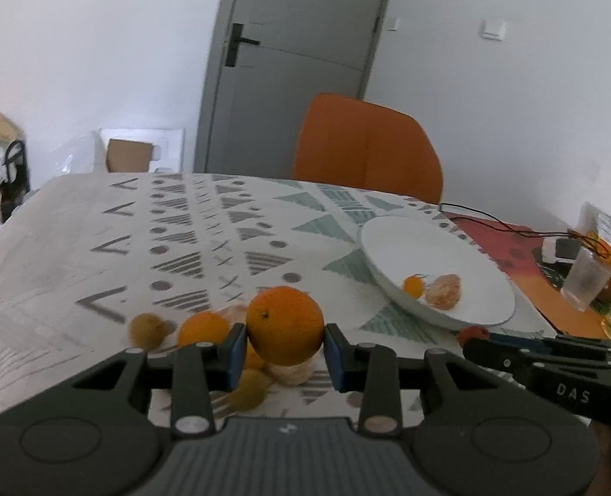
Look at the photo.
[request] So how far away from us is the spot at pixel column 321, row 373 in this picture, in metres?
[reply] 0.227 metres
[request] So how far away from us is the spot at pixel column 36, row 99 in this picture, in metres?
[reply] 1.079 metres
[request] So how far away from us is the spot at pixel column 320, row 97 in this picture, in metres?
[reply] 0.758 metres
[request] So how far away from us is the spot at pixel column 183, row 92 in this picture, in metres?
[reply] 1.400 metres
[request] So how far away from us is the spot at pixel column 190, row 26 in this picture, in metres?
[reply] 1.219 metres
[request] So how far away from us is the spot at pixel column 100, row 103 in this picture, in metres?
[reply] 1.258 metres
